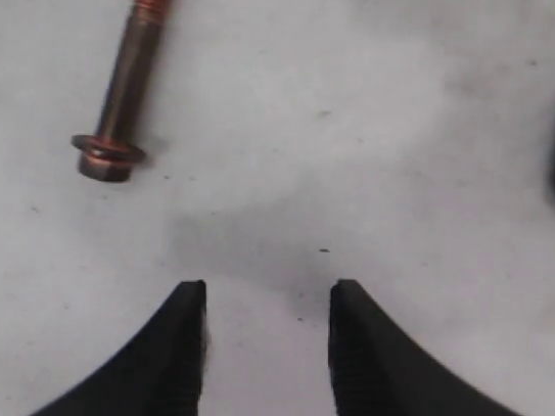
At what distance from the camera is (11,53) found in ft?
0.466

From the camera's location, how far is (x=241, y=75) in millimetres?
147

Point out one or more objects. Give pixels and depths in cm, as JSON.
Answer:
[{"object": "copper bolt", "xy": [126, 81], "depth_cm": 14.5}]

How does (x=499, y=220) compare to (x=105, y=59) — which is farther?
(x=499, y=220)

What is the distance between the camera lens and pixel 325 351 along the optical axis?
183 millimetres

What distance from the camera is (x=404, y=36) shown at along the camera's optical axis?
0.477 feet

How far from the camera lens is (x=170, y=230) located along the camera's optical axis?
16.4cm

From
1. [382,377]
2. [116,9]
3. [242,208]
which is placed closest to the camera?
[382,377]

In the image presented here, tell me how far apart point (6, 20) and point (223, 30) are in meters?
0.061

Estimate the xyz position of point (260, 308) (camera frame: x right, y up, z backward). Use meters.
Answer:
(-0.006, -0.035, -0.175)

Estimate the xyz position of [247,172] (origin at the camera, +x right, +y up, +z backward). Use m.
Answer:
(-0.009, 0.011, -0.158)

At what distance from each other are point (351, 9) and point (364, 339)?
0.095 m

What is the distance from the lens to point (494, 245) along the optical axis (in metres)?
0.171

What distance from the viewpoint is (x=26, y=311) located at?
0.171 m

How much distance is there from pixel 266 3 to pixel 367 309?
0.091 m

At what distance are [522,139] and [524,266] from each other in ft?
0.147

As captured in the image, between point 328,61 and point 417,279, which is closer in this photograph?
point 328,61

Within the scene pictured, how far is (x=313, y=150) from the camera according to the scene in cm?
15.7
